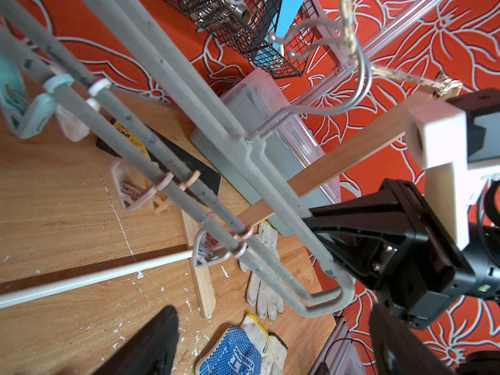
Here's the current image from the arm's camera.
Looking down from my wrist, is the white rod off to my left? Yes or no?
Answer:
yes
Along the approach direction, how far must the gripper still advance to reach the white rod, in inches? Reply in plain English.
Answer:
The white rod is 4.6 inches ahead.
